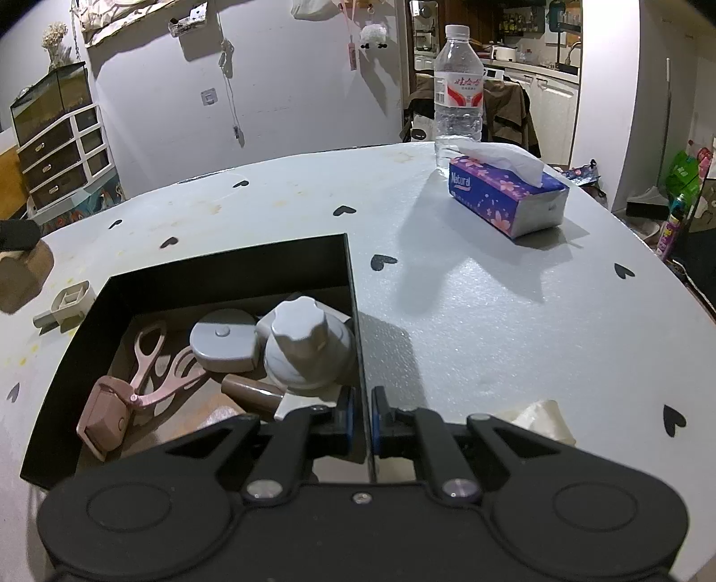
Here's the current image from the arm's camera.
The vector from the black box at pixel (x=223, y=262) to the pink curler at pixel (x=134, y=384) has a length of 4 inches.
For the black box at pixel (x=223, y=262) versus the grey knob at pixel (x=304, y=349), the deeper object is the black box.
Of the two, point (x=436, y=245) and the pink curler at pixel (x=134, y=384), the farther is point (x=436, y=245).
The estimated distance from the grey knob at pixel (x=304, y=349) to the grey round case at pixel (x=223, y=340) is 3 inches.
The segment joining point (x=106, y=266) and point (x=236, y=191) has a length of 9 inches.
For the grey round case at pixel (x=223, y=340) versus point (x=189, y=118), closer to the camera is the grey round case at pixel (x=223, y=340).
